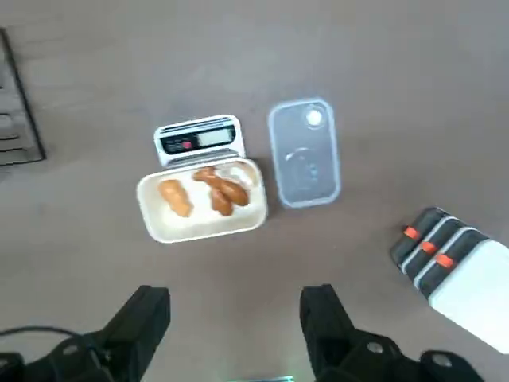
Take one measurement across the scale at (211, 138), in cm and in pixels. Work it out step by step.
Physical size ≈ 15.3 cm
Edge pixels: (156, 148), (240, 134)
Apparent size = √((240 - 156)² + (148 - 134)²) = 85 px
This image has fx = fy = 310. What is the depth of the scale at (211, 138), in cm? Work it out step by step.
Distance = focal length · physical size / apparent size = 310 · 15.3 / 85 = 55.8 cm
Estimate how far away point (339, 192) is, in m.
0.573
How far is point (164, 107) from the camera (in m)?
0.543
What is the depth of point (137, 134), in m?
0.558
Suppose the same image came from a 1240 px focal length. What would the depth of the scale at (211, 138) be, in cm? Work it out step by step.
Distance = focal length · physical size / apparent size = 1240 · 15.3 / 85 = 223.2 cm
